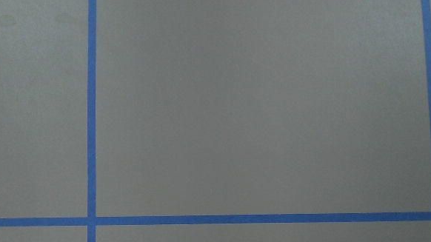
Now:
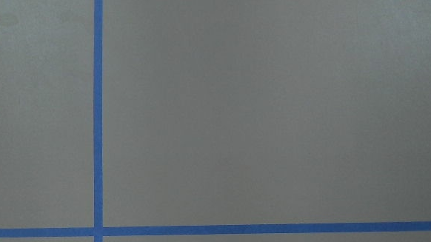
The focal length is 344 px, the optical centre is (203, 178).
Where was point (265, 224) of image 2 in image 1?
[249, 215]
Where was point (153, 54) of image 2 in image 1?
[144, 54]
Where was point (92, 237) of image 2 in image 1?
[86, 227]
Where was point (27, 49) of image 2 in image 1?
[25, 49]
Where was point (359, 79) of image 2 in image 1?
[338, 78]
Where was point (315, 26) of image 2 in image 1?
[297, 27]
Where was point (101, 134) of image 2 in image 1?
[94, 129]
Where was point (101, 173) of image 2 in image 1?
[94, 166]
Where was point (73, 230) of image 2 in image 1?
[68, 220]
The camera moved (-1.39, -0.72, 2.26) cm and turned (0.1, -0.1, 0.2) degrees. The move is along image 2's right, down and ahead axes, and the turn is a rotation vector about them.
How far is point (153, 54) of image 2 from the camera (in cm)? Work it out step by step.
Same point in image 1: (144, 54)
Lens distortion: small
Corrected for the turn = (144, 54) rotated by (-0.1, 0.1, -0.2) degrees = (144, 55)
Parallax in x = 144 - 153 = -9 px, too small to triangulate
Depth by eye: about 39.1 cm
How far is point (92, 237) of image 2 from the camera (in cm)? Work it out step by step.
Same point in image 1: (86, 227)
Lens distortion: small
Corrected for the turn = (86, 227) rotated by (-0.1, 0.1, -0.2) degrees = (87, 228)
Parallax in y = 228 - 237 = -9 px, too small to triangulate
Depth by eye: about 38.4 cm
